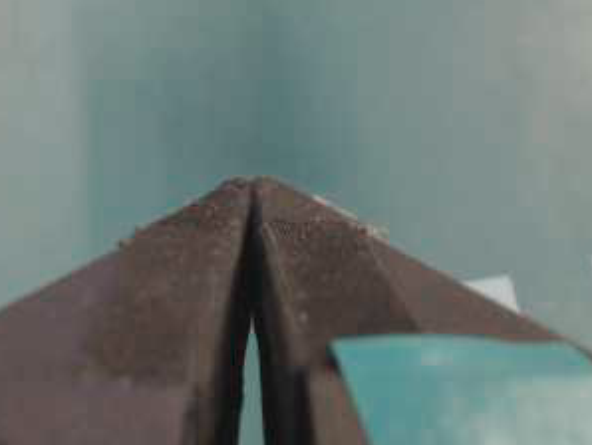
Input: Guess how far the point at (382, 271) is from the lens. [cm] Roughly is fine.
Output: Around 12 cm
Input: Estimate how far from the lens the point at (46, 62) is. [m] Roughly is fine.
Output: Around 0.39 m
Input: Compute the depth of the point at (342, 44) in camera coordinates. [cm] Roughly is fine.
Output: Around 41 cm
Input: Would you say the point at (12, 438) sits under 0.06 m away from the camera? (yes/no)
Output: No
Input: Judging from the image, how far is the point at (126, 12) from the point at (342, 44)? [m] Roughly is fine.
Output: Around 0.07 m
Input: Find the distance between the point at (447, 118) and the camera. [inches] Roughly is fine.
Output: Around 15 in
